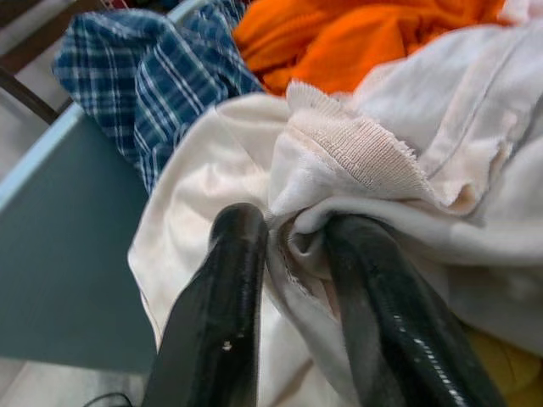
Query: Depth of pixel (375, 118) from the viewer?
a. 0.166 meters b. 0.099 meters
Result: b.
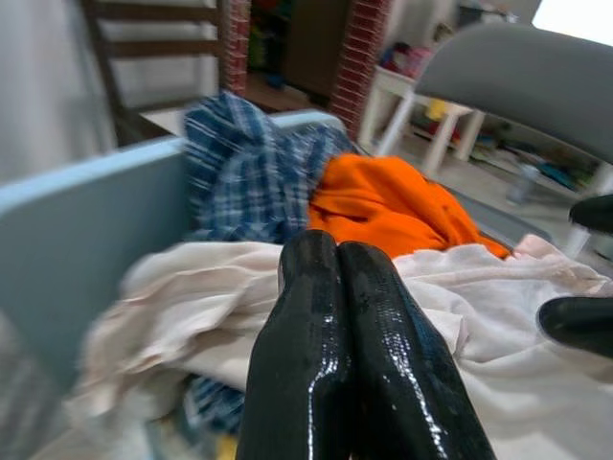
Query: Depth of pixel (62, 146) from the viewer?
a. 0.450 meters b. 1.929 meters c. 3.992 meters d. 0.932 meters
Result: d.
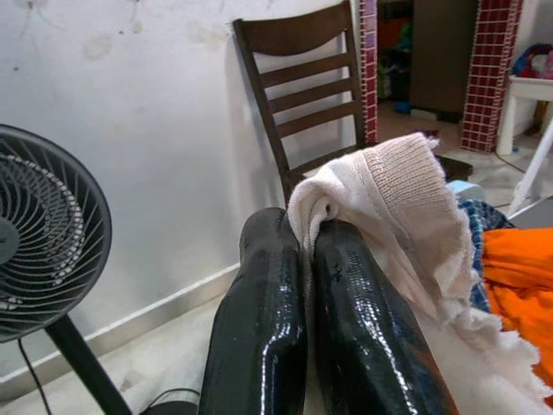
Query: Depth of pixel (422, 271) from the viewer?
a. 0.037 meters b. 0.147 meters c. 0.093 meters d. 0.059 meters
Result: c.
